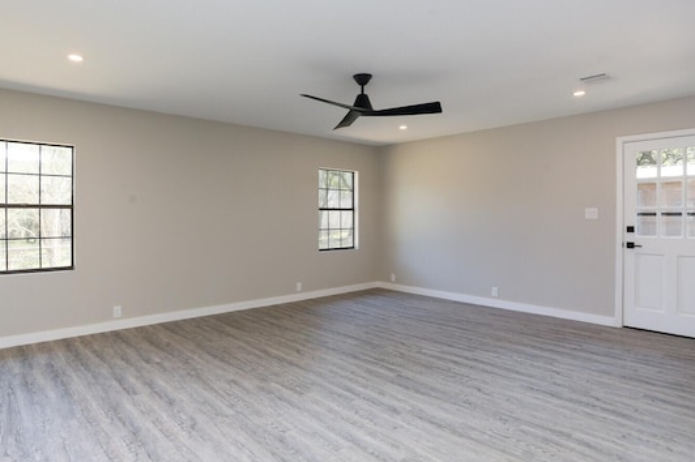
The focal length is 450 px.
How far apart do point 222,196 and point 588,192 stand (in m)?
4.58

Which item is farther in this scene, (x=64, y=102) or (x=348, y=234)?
(x=348, y=234)

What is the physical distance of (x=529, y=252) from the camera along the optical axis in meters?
6.09

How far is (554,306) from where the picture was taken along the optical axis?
19.3ft

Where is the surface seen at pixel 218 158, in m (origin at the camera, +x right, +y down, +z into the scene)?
(-1.71, -0.96, 5.80)

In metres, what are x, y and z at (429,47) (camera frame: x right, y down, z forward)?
(0.60, -1.36, 3.32)

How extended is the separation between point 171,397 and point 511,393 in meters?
2.45

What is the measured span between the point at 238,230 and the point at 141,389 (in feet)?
9.82

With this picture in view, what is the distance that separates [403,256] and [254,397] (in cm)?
472

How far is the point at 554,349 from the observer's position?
4462 millimetres

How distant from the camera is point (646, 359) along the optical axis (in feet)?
13.7

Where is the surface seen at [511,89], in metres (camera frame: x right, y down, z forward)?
(1.60, -1.39, 4.42)

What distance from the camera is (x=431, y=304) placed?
6483 millimetres

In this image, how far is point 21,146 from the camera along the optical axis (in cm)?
435

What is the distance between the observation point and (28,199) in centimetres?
437

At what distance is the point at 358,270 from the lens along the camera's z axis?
300 inches

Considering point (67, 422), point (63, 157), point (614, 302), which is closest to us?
point (67, 422)

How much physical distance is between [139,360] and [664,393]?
415 cm

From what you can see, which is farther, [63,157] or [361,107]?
[63,157]

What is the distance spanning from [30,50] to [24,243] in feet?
6.89

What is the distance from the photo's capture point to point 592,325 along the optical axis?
544 centimetres

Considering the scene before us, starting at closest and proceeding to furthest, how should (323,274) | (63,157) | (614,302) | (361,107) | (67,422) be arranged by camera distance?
(67,422) → (361,107) → (63,157) → (614,302) → (323,274)

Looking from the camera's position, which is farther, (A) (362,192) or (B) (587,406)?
(A) (362,192)
